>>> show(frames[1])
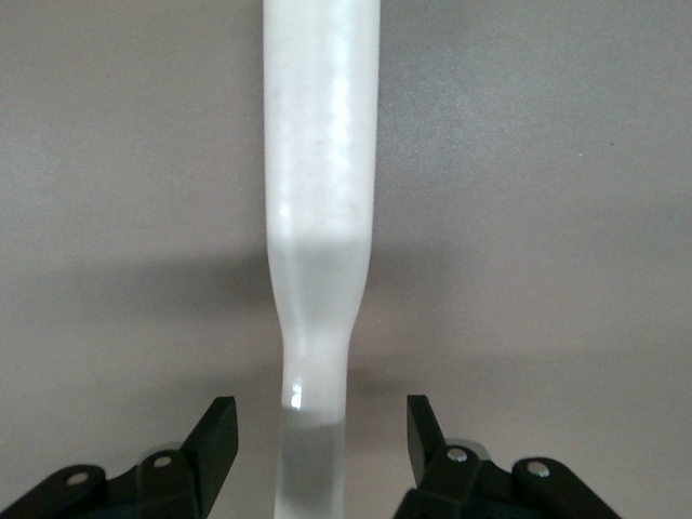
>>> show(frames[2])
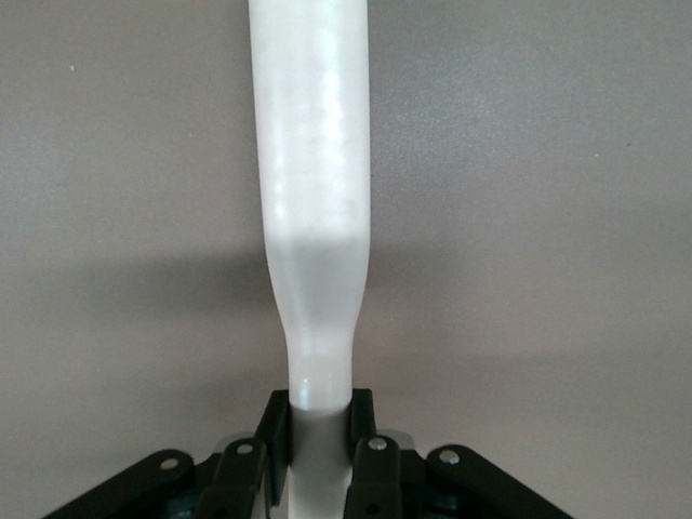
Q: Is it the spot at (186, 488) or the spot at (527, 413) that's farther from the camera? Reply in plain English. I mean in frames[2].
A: The spot at (527, 413) is further away.
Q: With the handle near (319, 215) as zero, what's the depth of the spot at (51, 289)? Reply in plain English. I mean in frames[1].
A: 5.8 centimeters, approximately.
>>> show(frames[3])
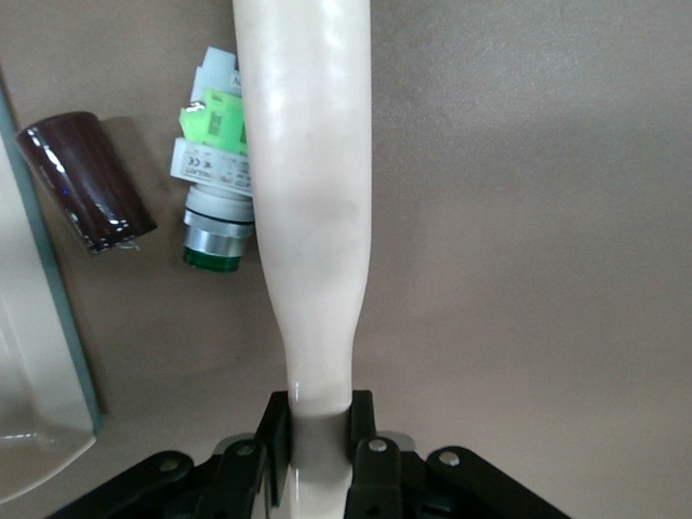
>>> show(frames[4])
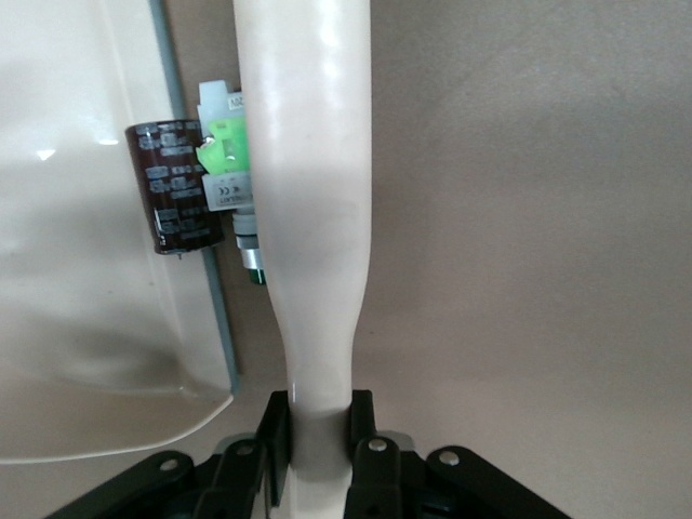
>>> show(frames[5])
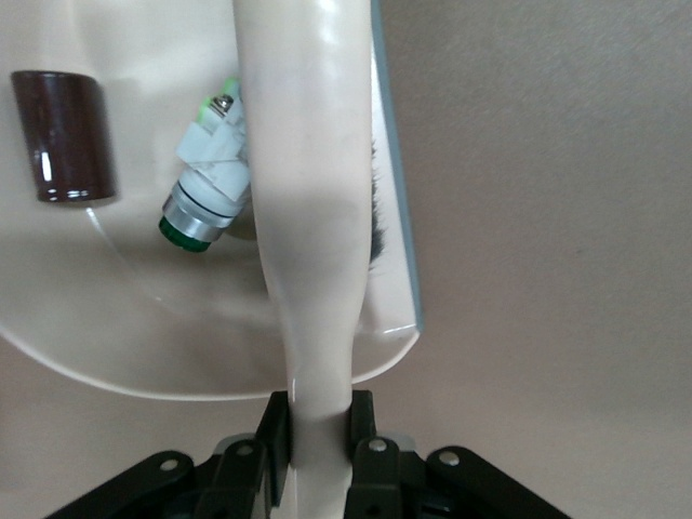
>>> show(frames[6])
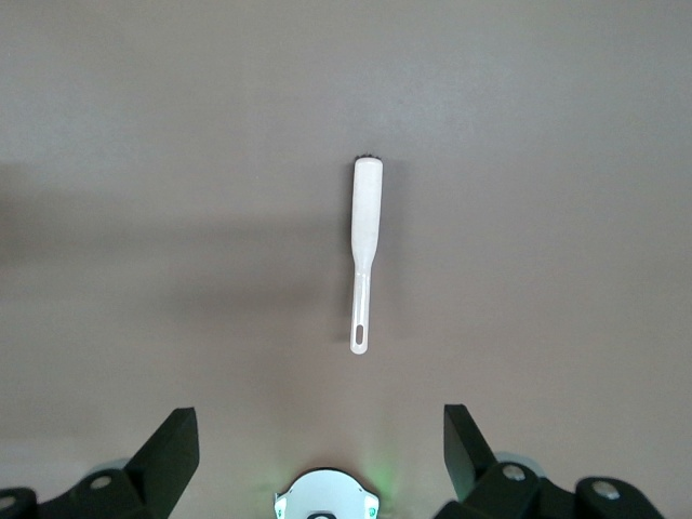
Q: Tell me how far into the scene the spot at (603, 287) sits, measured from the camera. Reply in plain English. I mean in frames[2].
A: Somewhere near 19.2 centimeters.
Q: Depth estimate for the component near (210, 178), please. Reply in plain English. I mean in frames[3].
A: Its depth is about 16.5 centimeters.
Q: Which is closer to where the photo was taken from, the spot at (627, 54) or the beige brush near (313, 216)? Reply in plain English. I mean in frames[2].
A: The beige brush near (313, 216), I think.
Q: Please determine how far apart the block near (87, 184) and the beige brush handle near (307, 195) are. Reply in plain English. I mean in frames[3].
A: About 9.3 centimeters apart.
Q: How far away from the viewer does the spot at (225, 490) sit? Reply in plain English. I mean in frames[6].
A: 77.1 centimeters from the camera.
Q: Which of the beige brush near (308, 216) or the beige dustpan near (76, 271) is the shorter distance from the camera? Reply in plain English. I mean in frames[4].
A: the beige brush
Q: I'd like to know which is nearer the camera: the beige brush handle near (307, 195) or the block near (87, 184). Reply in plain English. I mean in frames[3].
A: Looks like the beige brush handle.
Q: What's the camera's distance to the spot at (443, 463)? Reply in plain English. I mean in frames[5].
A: The camera is 10.7 centimeters from the spot at (443, 463).
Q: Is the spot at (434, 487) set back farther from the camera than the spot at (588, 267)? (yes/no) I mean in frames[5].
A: No
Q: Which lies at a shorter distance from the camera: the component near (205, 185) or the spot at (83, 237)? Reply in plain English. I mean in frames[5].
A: Going with the component near (205, 185).
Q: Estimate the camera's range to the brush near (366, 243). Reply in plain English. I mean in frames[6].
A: 60.3 centimeters from the camera.
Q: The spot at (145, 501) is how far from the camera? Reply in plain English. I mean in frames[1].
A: Its depth is about 9.1 centimeters.
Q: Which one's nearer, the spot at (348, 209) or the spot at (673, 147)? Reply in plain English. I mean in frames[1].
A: It's the spot at (348, 209).
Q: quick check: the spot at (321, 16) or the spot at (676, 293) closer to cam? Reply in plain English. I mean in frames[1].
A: The spot at (321, 16) is nearer the lens.
